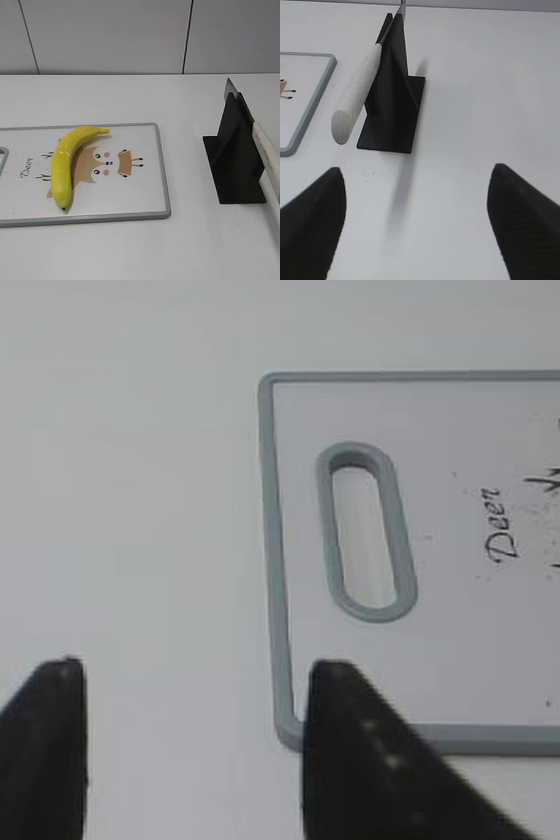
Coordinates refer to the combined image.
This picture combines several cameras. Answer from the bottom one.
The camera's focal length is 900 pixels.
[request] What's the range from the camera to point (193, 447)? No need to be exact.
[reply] 48 centimeters.
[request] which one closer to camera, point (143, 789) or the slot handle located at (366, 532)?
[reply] Point (143, 789).
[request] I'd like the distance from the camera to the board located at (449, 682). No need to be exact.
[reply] 40 centimeters.
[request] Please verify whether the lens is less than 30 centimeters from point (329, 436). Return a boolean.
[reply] False
